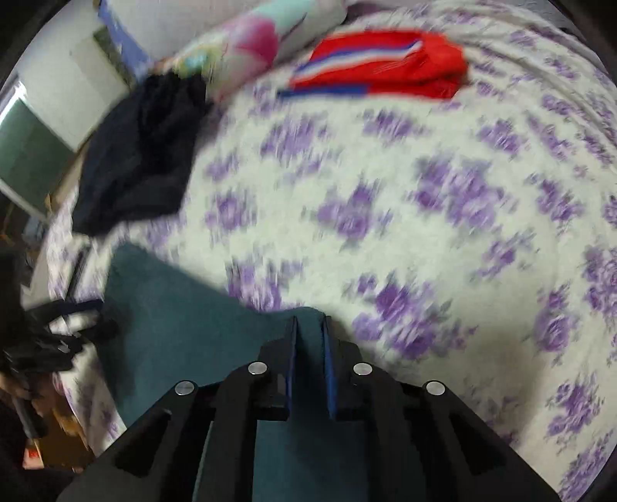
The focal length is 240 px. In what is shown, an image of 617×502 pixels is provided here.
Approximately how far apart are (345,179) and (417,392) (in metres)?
0.148

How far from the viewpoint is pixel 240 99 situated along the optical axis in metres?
0.278

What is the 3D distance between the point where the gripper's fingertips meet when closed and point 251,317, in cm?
3.9

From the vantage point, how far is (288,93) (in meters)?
0.246

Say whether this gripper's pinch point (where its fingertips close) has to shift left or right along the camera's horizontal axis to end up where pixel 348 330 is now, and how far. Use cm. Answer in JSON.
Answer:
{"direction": "right", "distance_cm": 2.0}

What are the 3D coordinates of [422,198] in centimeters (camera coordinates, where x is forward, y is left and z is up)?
(14.2, -7.6, 4.3)

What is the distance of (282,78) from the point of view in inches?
11.13

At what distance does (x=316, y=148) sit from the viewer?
19.3 centimetres

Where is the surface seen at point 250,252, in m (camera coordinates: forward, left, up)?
(0.172, 0.043, 0.007)

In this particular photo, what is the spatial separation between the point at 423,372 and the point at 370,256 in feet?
0.241

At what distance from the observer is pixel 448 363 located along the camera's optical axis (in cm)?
9.9

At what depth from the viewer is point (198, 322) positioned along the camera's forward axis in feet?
0.490

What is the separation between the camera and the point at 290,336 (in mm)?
101

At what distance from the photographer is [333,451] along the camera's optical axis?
9.4cm

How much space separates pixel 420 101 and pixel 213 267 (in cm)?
25.1

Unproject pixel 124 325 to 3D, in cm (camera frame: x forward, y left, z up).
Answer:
(17.3, 17.8, -6.1)

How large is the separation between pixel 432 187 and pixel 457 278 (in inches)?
2.63

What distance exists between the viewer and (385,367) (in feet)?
0.359

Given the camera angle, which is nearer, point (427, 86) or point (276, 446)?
point (276, 446)

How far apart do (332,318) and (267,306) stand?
4.6cm

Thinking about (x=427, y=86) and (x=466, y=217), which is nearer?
(x=466, y=217)

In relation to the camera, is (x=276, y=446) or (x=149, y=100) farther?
(x=149, y=100)

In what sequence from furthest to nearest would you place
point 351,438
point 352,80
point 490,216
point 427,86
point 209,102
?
point 209,102, point 352,80, point 427,86, point 490,216, point 351,438

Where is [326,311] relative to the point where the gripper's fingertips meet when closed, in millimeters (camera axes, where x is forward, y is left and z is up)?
(5, -9, 8)

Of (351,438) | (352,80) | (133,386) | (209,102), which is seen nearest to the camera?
(351,438)

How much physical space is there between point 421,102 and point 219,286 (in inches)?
10.05

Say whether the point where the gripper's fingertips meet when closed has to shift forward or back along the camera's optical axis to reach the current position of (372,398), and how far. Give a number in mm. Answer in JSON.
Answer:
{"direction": "back", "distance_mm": 68}
